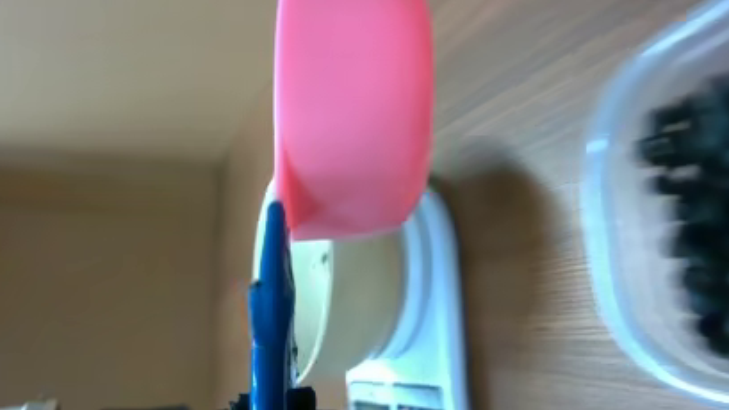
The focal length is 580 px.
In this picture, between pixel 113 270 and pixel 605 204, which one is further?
pixel 113 270

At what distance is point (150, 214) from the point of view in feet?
3.66

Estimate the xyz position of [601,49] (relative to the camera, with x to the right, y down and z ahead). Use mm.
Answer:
(117, -78, 313)

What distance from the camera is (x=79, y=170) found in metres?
1.07

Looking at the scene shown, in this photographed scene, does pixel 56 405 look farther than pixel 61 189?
No

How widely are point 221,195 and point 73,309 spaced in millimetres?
359

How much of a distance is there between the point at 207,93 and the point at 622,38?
0.69 meters

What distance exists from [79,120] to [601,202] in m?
0.92

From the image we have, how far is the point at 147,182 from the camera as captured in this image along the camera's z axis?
1.12 meters

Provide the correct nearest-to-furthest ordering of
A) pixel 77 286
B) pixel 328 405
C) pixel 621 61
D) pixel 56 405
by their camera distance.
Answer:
pixel 621 61, pixel 56 405, pixel 328 405, pixel 77 286

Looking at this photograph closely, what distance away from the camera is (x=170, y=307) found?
1097 mm

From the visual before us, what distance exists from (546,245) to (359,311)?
11.5 centimetres

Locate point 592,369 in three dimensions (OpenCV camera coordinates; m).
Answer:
(0.112, 0.082, 0.302)

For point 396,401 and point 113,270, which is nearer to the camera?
point 396,401

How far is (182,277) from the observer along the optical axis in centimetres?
112.0

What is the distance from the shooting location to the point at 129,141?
1.02m

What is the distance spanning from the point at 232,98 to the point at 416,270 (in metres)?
0.61

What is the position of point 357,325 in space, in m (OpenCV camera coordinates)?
(-0.006, 0.076, 0.364)

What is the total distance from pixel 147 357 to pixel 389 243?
84.8 cm

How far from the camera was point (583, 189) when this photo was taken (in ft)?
1.03

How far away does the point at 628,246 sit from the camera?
0.678 ft

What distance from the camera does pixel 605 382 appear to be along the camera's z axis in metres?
0.29

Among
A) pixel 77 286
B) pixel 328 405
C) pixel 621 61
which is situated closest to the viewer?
pixel 621 61
